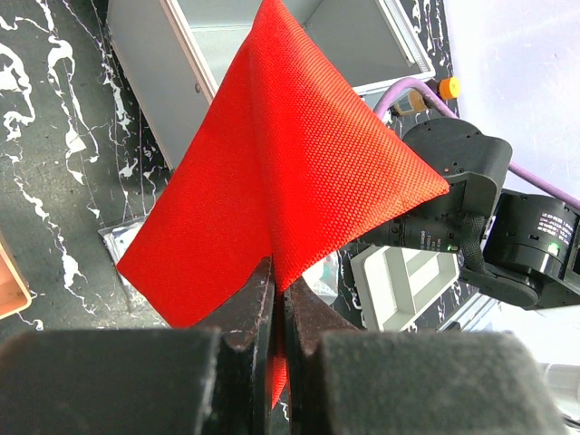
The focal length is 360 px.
[request] Nearer to camera: pixel column 512, row 108, or pixel column 268, row 164?
[reply] pixel column 268, row 164
[request] Nearer to camera: pixel column 449, row 283, or pixel column 177, row 142?
[reply] pixel column 177, row 142
[request] Nearer to camera: pixel column 75, row 130, or pixel column 197, row 299?
[reply] pixel column 197, row 299
[request] What is the depth value of pixel column 565, row 146 (inches)?
[reply] 24.8
[request] what's the real distance pixel column 197, row 299 to pixel column 565, row 146
Answer in inches.
[reply] 29.0
